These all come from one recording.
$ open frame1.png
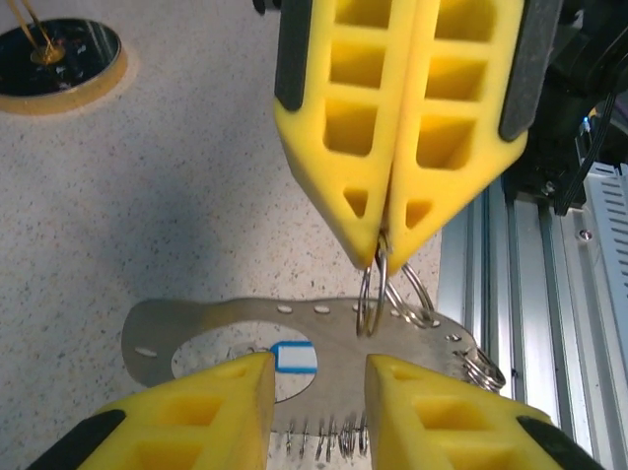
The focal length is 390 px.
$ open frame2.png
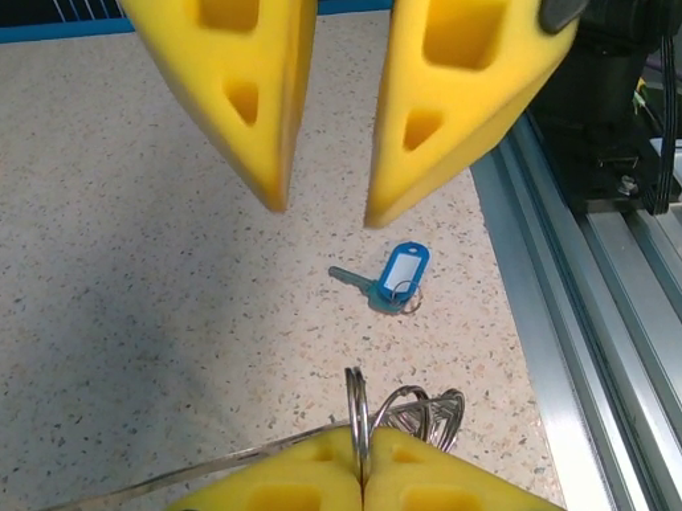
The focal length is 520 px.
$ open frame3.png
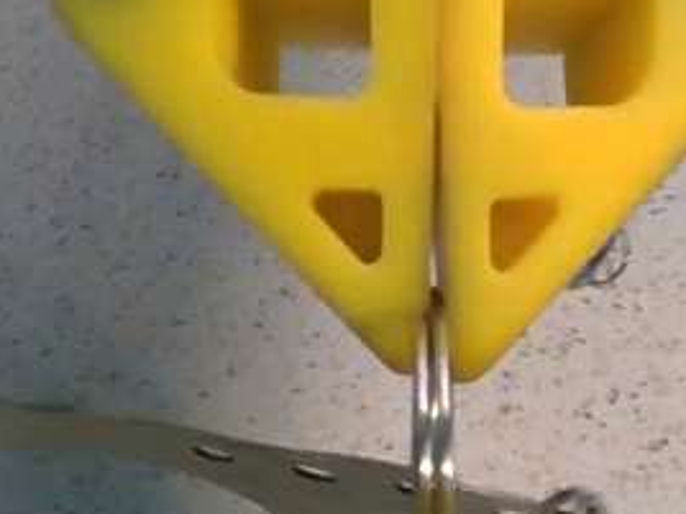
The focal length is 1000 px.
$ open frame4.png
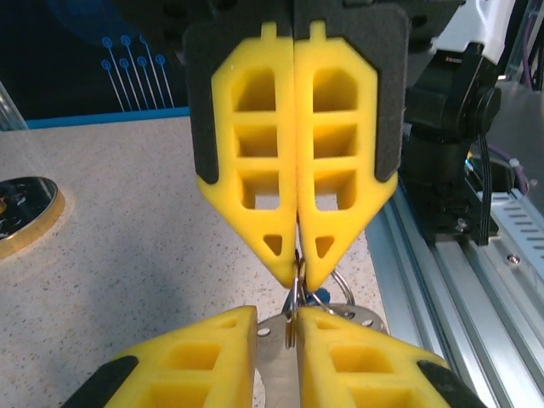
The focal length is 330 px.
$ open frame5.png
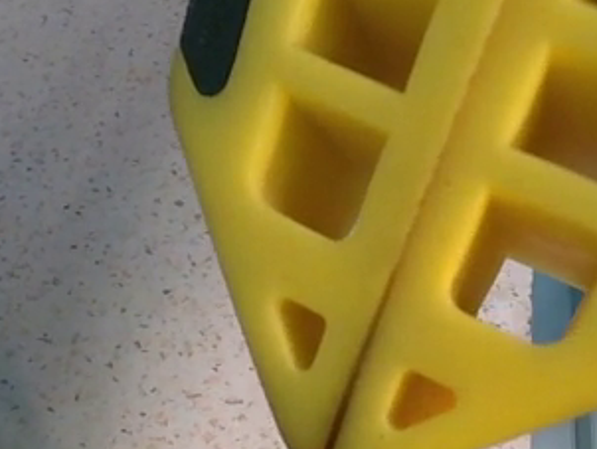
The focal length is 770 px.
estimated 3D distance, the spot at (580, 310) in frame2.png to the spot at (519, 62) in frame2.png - 240 mm
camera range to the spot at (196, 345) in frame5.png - 276 mm
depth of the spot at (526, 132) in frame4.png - 459 mm
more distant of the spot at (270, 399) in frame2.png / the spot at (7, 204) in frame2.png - the spot at (7, 204) in frame2.png
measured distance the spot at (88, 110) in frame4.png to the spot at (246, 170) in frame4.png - 756 mm
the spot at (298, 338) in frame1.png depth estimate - 277 mm
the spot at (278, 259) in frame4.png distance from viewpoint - 86 mm
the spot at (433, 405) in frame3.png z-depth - 77 mm
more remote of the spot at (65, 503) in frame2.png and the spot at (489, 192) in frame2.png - the spot at (489, 192) in frame2.png
